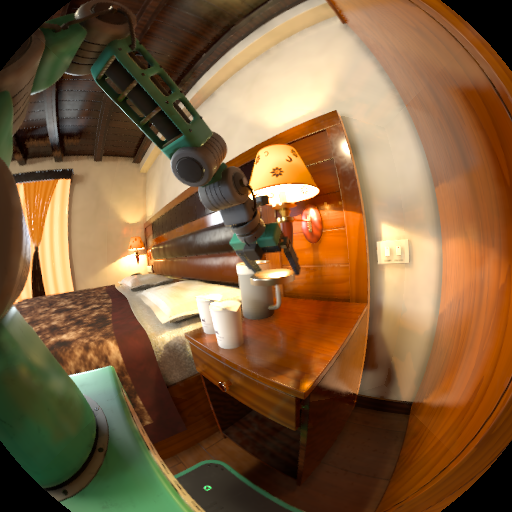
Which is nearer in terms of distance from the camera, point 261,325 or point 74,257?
point 261,325

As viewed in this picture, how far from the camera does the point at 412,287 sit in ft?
1.752

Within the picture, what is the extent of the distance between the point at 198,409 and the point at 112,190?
2.915 m

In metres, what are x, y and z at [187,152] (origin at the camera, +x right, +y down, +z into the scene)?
(-0.098, -0.149, 0.233)

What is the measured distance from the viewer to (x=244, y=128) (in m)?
1.014

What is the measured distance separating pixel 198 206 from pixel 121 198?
187.4 cm

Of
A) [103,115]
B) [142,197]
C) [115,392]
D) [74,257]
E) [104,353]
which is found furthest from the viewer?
[142,197]

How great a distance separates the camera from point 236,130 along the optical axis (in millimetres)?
1064

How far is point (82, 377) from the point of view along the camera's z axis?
13.8 cm

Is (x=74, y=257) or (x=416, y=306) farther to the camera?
(x=74, y=257)

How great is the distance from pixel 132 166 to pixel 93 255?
58.66 inches

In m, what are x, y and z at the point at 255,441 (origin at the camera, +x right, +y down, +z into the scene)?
(-0.002, 0.777, 0.526)

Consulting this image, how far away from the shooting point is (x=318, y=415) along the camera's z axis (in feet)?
1.024

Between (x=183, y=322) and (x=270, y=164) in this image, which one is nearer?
(x=270, y=164)

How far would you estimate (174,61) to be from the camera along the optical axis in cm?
89.3

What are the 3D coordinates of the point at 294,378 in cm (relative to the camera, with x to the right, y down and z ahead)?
(7.3, 23.1, 30.2)

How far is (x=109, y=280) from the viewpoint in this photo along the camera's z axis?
2.106 m

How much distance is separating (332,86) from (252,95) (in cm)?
56.3

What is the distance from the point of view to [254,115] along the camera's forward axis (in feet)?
3.106

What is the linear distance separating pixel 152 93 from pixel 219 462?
32.85 inches

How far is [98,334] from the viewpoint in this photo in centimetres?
45.9

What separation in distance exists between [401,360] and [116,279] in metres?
3.074

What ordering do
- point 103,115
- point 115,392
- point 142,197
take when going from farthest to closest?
point 142,197 → point 103,115 → point 115,392
